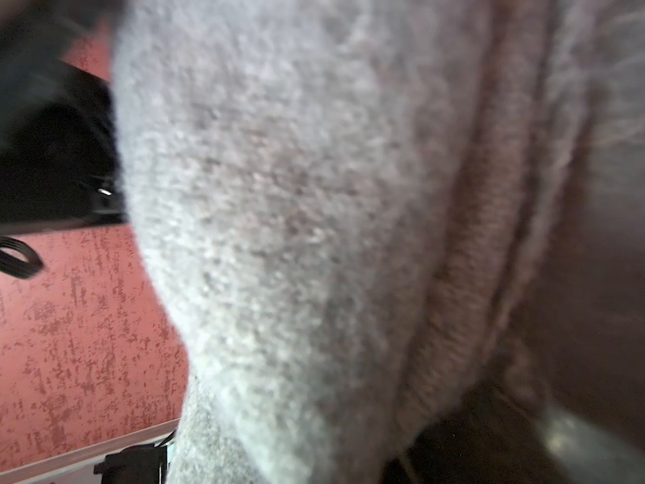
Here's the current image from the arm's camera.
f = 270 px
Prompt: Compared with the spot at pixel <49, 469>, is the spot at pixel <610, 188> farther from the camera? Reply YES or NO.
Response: NO.

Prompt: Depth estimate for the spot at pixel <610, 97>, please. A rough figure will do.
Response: It's 0.05 m away.

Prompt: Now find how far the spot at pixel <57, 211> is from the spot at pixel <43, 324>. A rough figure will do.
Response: About 0.63 m, straight-line.

